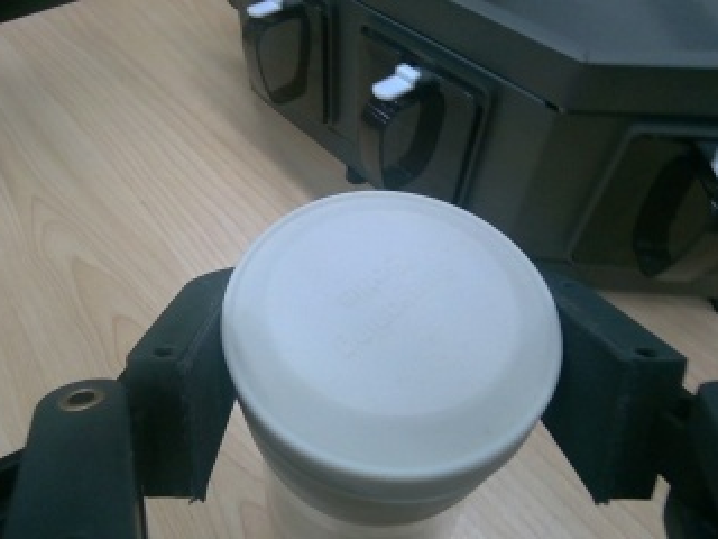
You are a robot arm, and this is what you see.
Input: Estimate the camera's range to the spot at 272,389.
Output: 7.8 cm.
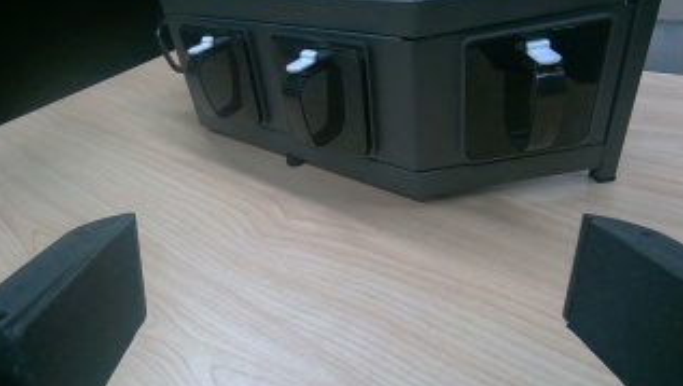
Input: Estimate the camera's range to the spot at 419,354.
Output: 25.2 cm.
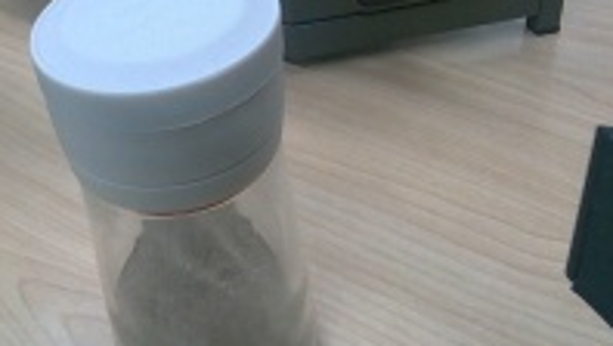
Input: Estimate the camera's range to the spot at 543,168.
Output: 31.8 cm.
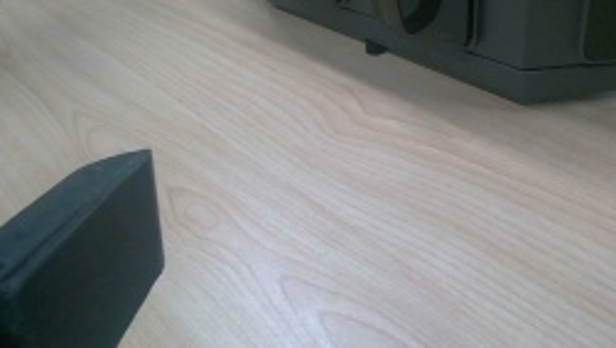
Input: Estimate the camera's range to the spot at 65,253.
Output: 7.0 cm.
